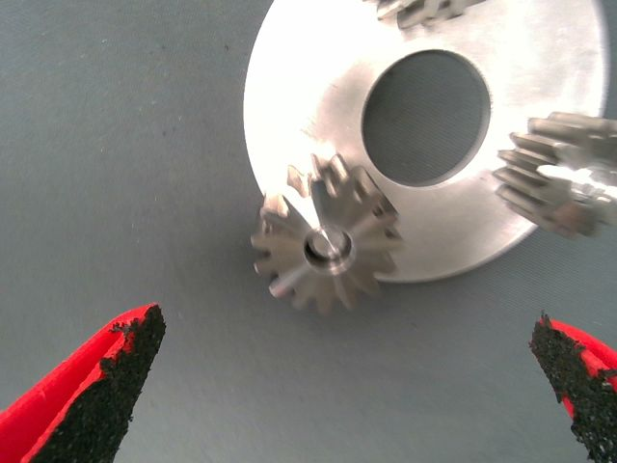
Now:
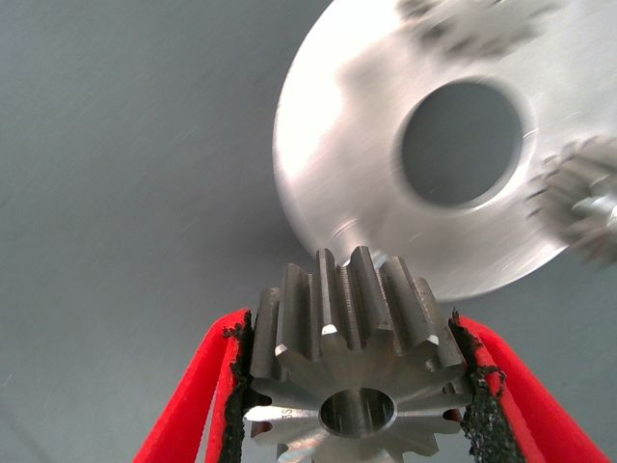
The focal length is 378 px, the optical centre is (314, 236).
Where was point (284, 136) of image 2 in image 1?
[252, 102]
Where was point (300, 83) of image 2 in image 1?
[267, 48]
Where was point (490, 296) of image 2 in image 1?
[462, 278]
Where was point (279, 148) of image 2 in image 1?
[247, 114]
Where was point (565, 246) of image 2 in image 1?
[532, 222]
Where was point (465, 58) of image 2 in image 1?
[428, 28]
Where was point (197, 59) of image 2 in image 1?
[166, 24]
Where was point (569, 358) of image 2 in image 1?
hidden
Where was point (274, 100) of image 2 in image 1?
[243, 68]
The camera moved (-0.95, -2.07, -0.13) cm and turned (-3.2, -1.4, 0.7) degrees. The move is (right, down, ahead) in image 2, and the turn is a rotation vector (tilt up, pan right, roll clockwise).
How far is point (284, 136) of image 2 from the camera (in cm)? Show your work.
Same point in image 1: (252, 102)
Lens distortion: small
With the camera's turn undone = (252, 102) rotated by (3.2, 1.4, -0.7) degrees = (258, 79)
Parallax in y = 79 - 136 = -57 px
Pixels from centre = 79 - 236 = -157 px
Depth = (focal length * move down - pixels from centre * move ahead) / parallax = (378 * (-2.07) - (-157) * (-0.13)) / (-57) = (-782.46 - 20.41) / (-57) = -802.87 / (-57) = 14.1 cm
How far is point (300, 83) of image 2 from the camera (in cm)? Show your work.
Same point in image 1: (267, 48)
Lens distortion: small
With the camera's turn undone = (267, 48) rotated by (3.2, 1.4, -0.7) degrees = (273, 22)
Parallax in y = 22 - 83 = -61 px
Pixels from centre = 22 - 236 = -214 px
Depth = (focal length * move down - pixels from centre * move ahead) / parallax = (378 * (-2.07) - (-214) * (-0.13)) / (-61) = (-782.46 - 27.82) / (-61) = -810.28 / (-61) = 13.3 cm
